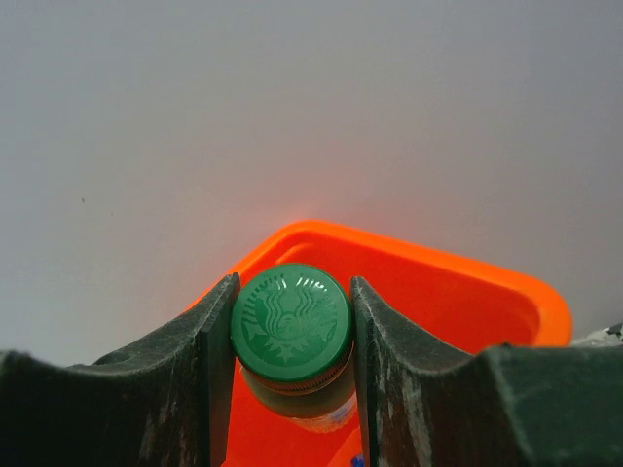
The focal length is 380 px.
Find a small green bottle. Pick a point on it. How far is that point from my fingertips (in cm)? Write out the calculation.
Where the fingertips would meet: at (299, 286), depth ≈ 14.9 cm
Small green bottle: at (290, 313), depth ≈ 12.5 cm
Forward = object depth - fingertip depth = 12.5 - 14.9 = -2.4 cm
Right of the fingertips ≈ -0.2 cm
Down from the fingertips ≈ 0.6 cm
Total distance = sqrt(forward^2 + right^2 + down^2) = sqrt((-2.4)^2 + (-0.2)^2 + 0.6^2) = 2.5 cm
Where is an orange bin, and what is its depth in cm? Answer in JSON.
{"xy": [472, 304], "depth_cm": 31.5}
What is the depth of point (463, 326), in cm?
33.6
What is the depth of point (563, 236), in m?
0.50
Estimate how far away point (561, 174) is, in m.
0.45
